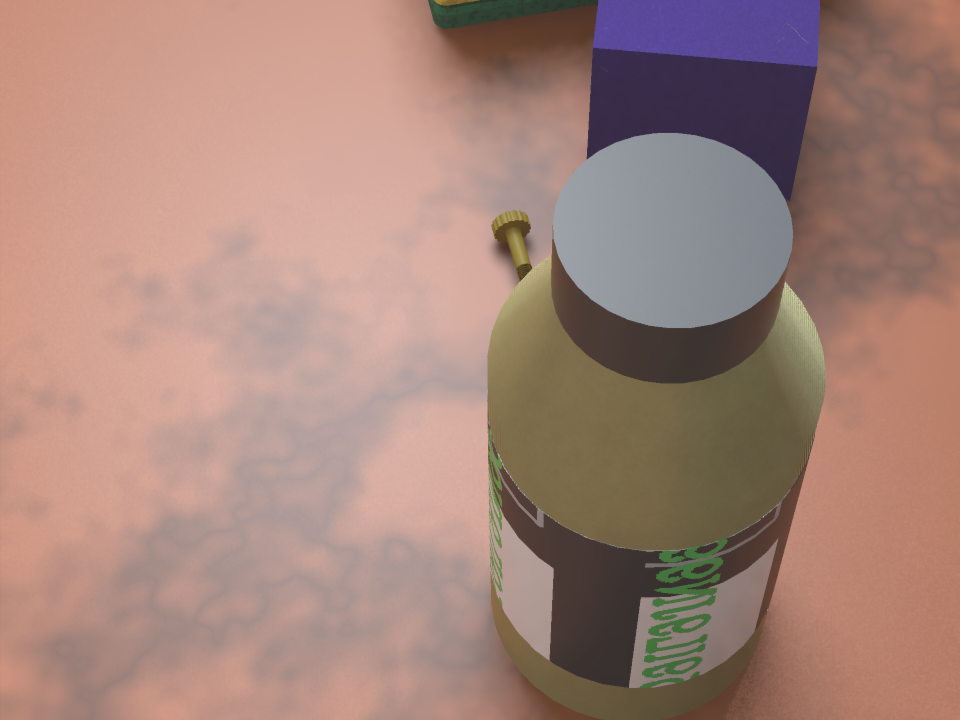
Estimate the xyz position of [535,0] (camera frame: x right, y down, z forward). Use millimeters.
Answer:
(11, -73, 404)

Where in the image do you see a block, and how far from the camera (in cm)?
(707, 75), 35.5 cm

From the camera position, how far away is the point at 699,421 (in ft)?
0.844

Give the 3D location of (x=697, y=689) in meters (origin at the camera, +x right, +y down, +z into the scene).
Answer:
(0.035, 0.053, 0.321)

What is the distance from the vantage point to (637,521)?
26.7 centimetres

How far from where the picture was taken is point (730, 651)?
31.5 centimetres

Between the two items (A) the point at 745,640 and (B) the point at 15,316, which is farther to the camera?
(B) the point at 15,316

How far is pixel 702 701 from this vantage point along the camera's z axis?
12.89 inches

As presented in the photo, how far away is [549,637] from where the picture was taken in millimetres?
310

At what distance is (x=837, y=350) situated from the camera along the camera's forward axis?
0.365 meters

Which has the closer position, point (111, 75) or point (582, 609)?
point (582, 609)

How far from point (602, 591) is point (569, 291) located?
0.058 m

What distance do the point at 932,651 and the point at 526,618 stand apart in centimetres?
7.2

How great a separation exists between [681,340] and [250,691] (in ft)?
0.401

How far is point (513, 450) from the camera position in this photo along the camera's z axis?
272 mm

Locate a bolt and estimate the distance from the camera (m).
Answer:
[513,235], 0.373 m

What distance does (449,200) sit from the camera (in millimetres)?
384

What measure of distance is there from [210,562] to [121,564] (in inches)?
0.60

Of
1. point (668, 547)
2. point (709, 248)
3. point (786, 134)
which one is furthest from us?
point (786, 134)
